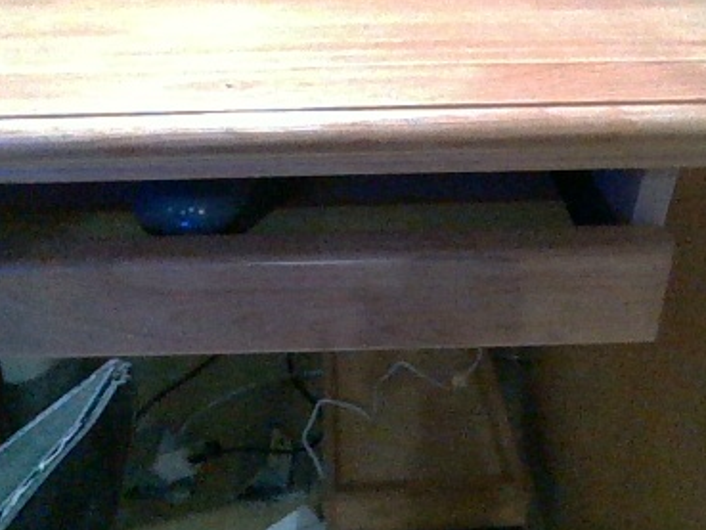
### The surface at (645,199) or the surface at (351,442), which one's closer?
the surface at (645,199)

### What's the distance to the mouse at (196,207) from the camera position? Roughly is fine.
roughly 302 millimetres

### Can you tell how far the surface at (647,219) is from the camera? Roughly is fine.
roughly 309 millimetres

### From the camera's point of view, how much farther is the surface at (312,337) than the surface at (85,452)? Roughly is fine.
roughly 235 millimetres

### How much more distant from the viewpoint is the surface at (456,398) than the surface at (337,305)? Roughly is fine.
roughly 987 millimetres

### I'd like to know the distance between the mouse at (196,207) and the surface at (456,398). Roughly is fine.
roughly 1055 millimetres

